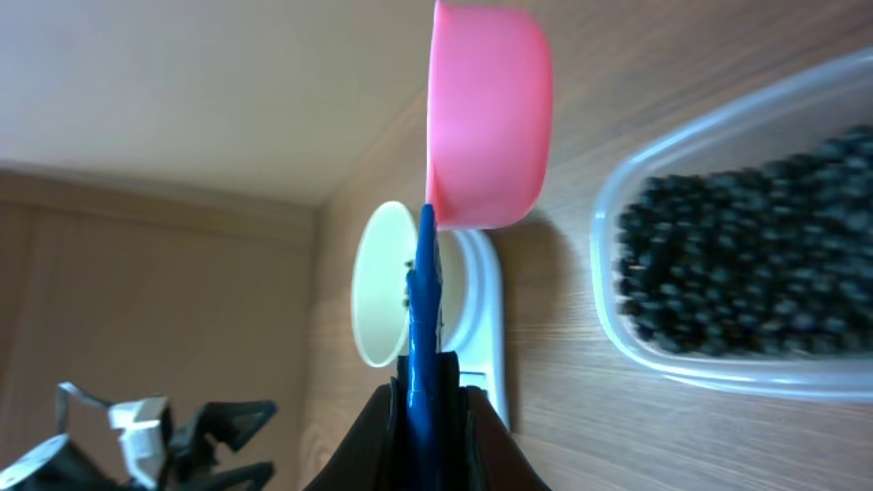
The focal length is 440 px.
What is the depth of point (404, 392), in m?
0.084
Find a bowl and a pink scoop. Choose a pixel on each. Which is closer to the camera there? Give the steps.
Bowl: pixel (771, 124), depth ≈ 18.6 cm
Pink scoop: pixel (489, 83), depth ≈ 12.0 cm
Depths: 12.0 < 18.6
Answer: pink scoop
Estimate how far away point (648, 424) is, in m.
0.284
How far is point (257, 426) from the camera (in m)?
0.493
